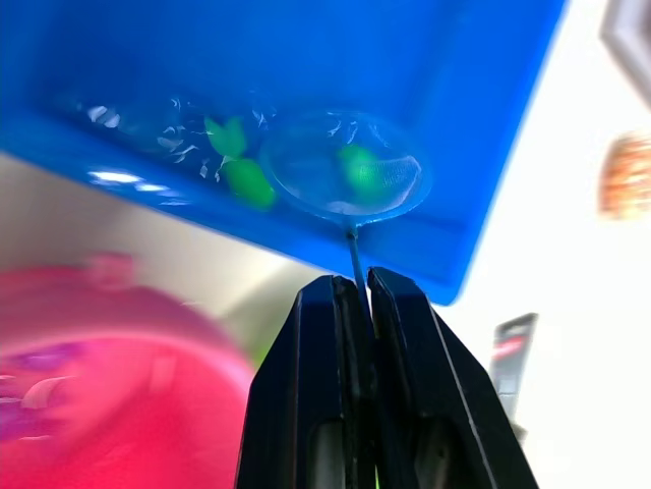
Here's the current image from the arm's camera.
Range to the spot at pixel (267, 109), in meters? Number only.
0.176

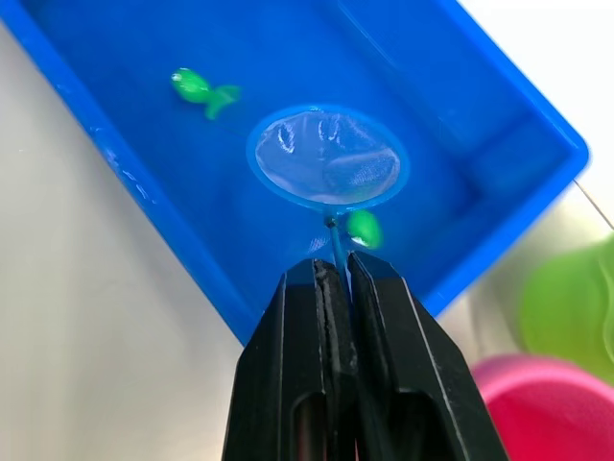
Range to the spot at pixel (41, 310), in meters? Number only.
0.203

